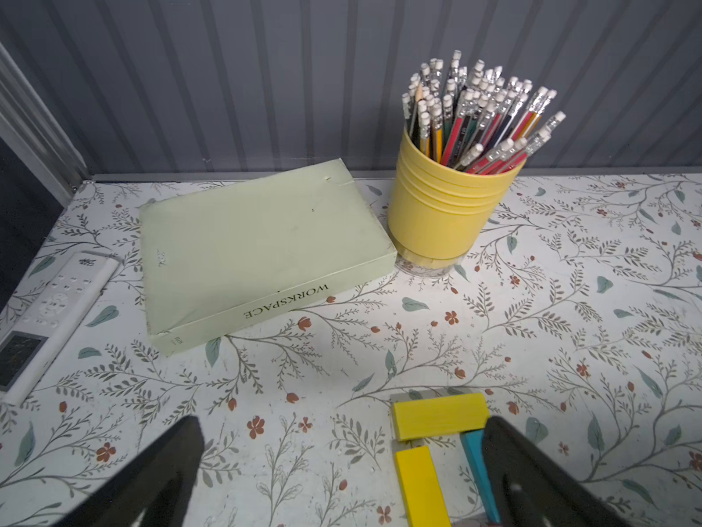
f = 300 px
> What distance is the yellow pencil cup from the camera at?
11.2 inches
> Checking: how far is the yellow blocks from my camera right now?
10.8 inches
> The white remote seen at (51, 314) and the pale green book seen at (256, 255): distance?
8.5 inches
